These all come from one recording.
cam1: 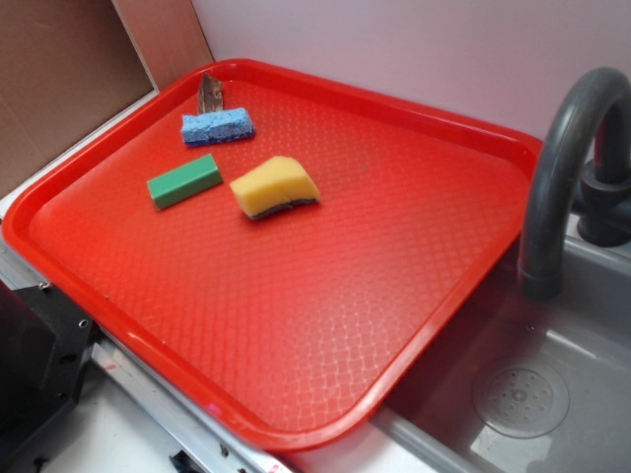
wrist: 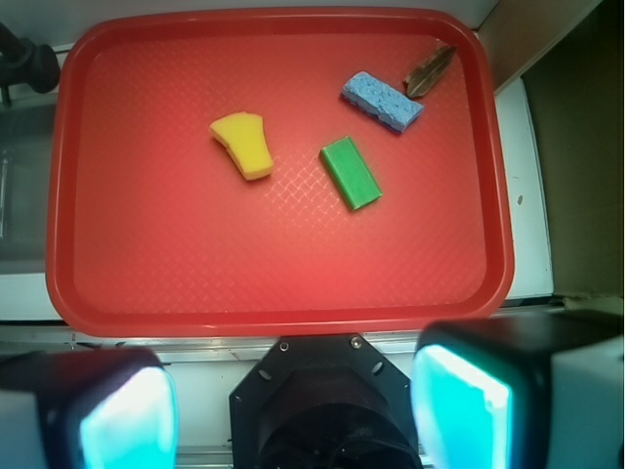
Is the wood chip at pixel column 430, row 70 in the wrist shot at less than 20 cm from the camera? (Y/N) N
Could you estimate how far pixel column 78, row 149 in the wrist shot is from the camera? 30.1 cm
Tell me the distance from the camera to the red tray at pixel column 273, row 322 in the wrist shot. 27.1 cm
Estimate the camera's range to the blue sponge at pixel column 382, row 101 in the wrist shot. 29.6 cm
